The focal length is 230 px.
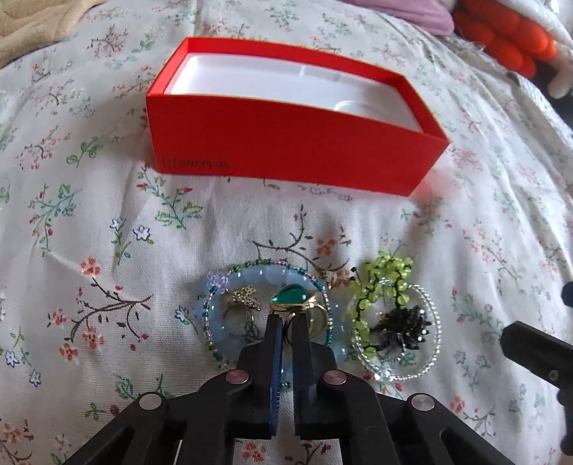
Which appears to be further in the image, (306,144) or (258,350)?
(306,144)

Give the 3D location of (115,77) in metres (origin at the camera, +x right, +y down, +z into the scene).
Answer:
(-0.167, -0.154, 0.200)

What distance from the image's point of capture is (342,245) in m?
0.154

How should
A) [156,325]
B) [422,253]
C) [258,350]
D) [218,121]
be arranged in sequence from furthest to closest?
1. [422,253]
2. [218,121]
3. [156,325]
4. [258,350]

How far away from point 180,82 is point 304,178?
4.14 inches

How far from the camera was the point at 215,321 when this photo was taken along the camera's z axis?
123mm

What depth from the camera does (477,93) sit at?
1.121 ft

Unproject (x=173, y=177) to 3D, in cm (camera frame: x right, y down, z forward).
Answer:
(-7.0, -3.5, 16.0)

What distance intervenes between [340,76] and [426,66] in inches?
10.18

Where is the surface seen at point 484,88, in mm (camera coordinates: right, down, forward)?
(349, -263, 347)

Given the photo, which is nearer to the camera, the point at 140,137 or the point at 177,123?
the point at 177,123

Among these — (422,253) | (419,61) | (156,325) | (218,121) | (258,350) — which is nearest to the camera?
(258,350)

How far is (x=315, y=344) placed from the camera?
0.094 meters

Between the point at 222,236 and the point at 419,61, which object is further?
the point at 419,61

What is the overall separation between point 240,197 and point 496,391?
21.0 cm

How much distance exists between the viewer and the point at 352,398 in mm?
62

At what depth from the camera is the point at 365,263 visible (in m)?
0.153

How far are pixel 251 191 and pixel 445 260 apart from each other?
0.136 m

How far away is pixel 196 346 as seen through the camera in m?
0.115

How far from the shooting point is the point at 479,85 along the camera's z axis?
347 mm

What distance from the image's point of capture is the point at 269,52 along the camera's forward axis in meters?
0.180

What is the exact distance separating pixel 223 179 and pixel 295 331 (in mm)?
104

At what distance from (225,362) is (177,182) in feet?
0.353
